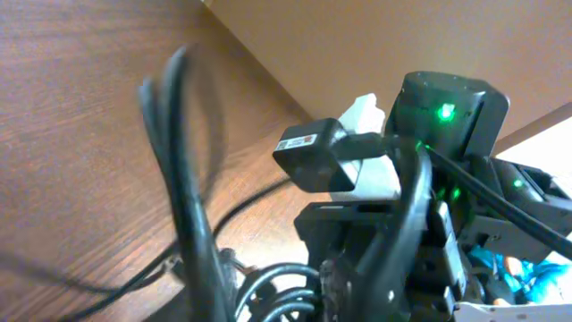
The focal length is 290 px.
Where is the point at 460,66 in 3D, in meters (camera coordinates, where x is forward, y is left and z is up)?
(0.676, -0.409, 0.223)

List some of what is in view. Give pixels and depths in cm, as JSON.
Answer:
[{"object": "green light", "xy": [442, 111], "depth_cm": 19.6}, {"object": "label", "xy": [298, 142], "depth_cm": 16.7}, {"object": "white bracket", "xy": [366, 117], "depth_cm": 16.7}]

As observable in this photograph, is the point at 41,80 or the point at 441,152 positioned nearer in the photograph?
the point at 441,152

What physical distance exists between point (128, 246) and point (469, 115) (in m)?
0.35

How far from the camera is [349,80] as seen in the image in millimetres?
779

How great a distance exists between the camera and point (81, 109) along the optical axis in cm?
37.8

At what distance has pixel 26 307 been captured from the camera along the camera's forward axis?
0.24 m

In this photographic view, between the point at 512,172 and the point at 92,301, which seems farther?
the point at 92,301

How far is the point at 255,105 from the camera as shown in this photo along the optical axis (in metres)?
0.69

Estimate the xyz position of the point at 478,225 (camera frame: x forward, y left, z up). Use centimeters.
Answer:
(20.8, -13.9, -4.7)

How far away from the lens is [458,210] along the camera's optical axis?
21.8 cm

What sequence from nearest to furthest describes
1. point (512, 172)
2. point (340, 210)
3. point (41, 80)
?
1. point (340, 210)
2. point (512, 172)
3. point (41, 80)

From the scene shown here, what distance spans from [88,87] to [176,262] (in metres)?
0.28

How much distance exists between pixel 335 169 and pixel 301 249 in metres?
0.37

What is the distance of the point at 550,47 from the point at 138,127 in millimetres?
814

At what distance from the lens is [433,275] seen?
0.557 ft

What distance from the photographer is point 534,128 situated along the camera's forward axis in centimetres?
64.4

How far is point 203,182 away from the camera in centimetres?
44.5
